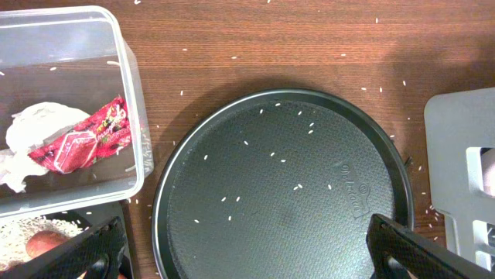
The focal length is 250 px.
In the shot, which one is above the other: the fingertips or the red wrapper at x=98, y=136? In the shot, the red wrapper at x=98, y=136 is above the fingertips.
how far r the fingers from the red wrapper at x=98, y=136 Something like 293 millimeters.
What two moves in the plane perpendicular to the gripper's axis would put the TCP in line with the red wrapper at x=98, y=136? Move 189 millimeters to the left and 64 millimeters down.
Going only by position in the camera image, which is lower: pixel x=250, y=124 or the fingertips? In the camera image, the fingertips appear lower than pixel x=250, y=124.
